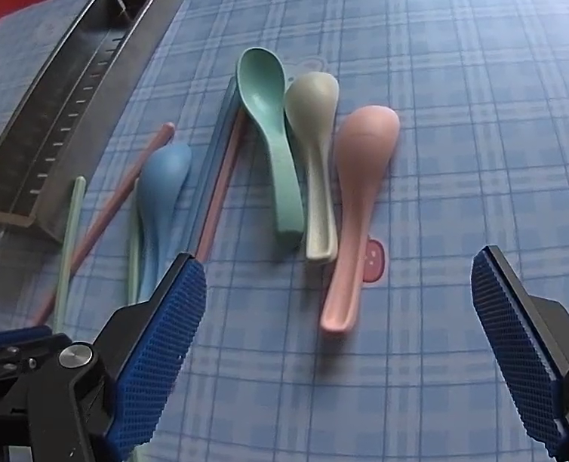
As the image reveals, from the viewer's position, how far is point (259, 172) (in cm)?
28.9

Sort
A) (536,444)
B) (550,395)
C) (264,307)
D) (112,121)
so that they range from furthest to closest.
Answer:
1. (112,121)
2. (264,307)
3. (536,444)
4. (550,395)

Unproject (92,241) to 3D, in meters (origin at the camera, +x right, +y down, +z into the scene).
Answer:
(-0.131, 0.011, 0.302)

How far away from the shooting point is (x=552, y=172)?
229 mm

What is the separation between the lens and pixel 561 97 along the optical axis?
0.808 feet

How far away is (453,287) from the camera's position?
22.0cm

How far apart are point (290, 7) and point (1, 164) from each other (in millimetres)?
278

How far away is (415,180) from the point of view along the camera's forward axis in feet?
0.833

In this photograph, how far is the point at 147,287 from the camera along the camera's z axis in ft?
0.877

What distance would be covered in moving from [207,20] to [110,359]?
0.370 meters

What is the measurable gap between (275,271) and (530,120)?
0.174m

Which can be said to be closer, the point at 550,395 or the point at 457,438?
the point at 550,395

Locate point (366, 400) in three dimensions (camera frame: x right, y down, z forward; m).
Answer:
(0.036, 0.081, 0.209)

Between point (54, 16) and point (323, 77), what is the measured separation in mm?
416

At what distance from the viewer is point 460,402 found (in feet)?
0.639

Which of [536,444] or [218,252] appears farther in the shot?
[218,252]

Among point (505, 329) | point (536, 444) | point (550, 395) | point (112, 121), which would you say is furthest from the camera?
point (112, 121)

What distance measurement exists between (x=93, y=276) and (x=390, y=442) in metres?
0.204

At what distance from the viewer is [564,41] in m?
0.264

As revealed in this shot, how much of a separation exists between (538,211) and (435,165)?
0.212ft

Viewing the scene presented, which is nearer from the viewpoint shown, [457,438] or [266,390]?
[457,438]

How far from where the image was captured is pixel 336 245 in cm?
23.9

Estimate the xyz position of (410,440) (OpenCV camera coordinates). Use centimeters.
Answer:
(5.4, 9.8, 19.4)
